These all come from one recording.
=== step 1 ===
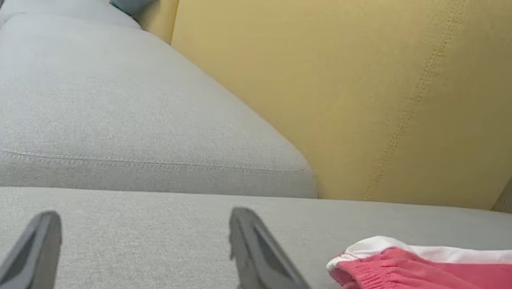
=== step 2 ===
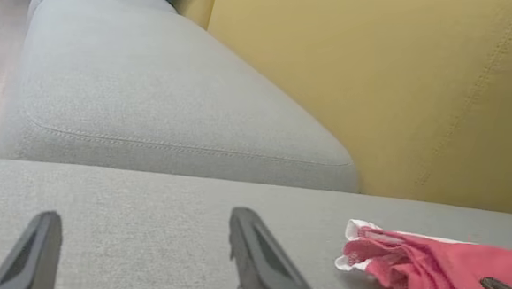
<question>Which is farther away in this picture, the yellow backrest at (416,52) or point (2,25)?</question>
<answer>point (2,25)</answer>
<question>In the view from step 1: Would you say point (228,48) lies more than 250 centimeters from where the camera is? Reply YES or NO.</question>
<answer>NO</answer>
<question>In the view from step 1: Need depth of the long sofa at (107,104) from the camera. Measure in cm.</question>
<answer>66.4 centimeters</answer>
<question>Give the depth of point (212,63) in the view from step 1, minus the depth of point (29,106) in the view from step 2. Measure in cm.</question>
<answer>70.3 centimeters</answer>
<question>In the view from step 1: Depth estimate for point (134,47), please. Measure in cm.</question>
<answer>116.1 centimeters</answer>
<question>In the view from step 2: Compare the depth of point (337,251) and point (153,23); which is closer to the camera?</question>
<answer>point (337,251)</answer>
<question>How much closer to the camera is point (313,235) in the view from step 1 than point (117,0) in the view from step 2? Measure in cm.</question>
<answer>102.3 centimeters</answer>
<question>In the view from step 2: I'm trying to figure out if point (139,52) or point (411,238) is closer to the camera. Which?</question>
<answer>point (411,238)</answer>
